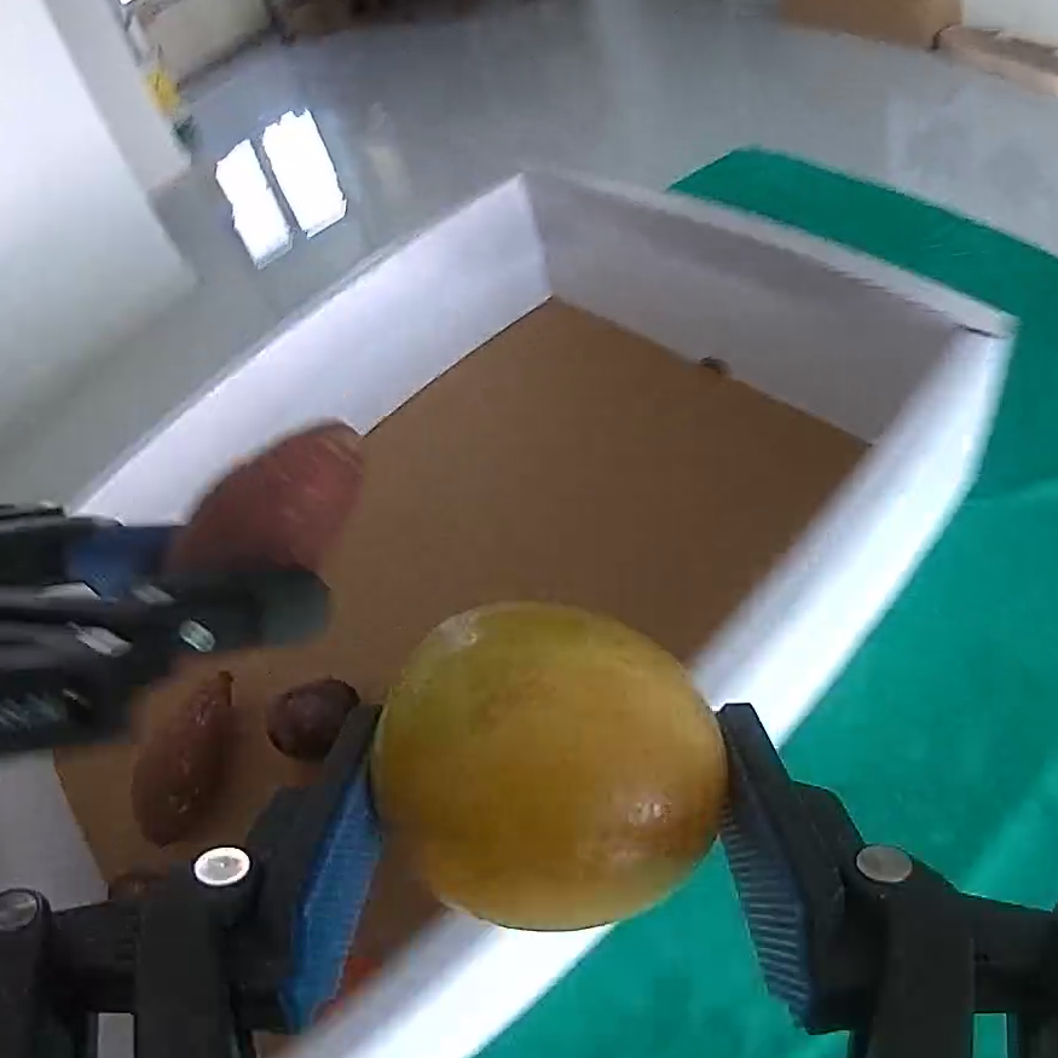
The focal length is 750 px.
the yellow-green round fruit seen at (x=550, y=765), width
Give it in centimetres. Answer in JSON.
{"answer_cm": 5.1}
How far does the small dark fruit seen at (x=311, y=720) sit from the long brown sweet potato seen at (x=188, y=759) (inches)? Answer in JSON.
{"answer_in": 2.7}
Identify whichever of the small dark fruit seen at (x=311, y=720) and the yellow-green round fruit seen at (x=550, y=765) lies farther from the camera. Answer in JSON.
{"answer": "small dark fruit"}
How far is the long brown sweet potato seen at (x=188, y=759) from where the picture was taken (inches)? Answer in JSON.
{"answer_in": 11.9}
